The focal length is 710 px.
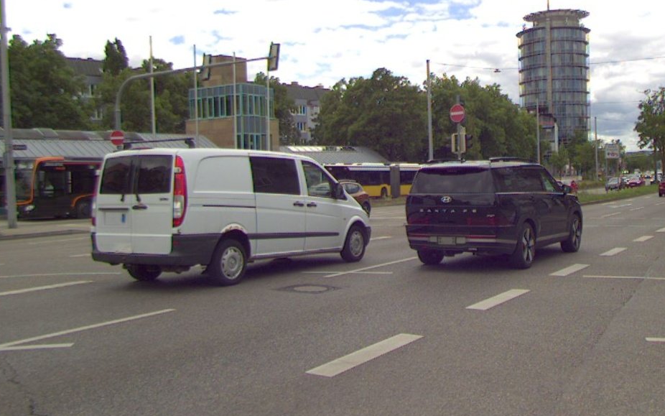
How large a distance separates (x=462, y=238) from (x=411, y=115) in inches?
2615

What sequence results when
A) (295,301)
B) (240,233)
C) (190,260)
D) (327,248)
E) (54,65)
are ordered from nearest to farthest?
(295,301) → (190,260) → (240,233) → (327,248) → (54,65)

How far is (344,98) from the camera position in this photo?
7993cm

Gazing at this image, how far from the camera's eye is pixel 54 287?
10.1m

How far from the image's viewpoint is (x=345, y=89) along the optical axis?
77919 mm

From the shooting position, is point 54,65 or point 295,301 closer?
point 295,301

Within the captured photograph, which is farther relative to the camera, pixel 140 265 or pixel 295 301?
pixel 140 265

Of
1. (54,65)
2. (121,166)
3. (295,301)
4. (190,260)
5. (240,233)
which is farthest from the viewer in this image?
(54,65)

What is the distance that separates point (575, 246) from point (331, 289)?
6.30m

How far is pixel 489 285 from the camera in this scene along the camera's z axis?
894 cm

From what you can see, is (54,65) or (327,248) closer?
(327,248)

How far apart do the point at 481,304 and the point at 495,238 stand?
2.75 metres

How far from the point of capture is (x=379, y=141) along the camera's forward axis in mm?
78602

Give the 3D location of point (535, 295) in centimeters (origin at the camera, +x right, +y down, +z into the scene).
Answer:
(237, 98, 807)

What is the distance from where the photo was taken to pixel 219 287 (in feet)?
30.5

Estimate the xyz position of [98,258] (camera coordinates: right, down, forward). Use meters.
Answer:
(-2.81, 0.59, 9.09)

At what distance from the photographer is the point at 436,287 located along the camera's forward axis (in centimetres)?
895

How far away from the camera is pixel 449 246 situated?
991cm

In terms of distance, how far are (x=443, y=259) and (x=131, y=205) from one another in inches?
208

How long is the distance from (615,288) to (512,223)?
2682mm

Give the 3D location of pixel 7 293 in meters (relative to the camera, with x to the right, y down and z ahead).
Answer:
(-4.02, 1.02, 9.48)

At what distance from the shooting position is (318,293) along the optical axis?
859cm

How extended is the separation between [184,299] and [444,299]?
3030 millimetres
